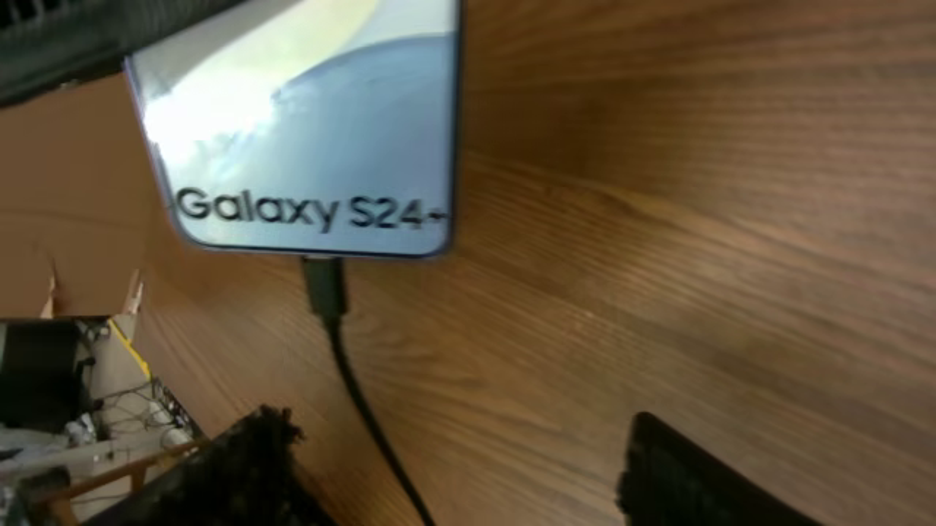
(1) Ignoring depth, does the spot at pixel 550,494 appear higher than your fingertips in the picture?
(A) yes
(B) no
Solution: (B)
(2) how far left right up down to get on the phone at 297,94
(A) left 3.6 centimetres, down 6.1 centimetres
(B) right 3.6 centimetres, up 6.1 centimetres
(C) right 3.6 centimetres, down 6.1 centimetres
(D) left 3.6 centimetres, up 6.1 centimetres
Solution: (D)
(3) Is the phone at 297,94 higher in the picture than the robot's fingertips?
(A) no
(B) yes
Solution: (B)
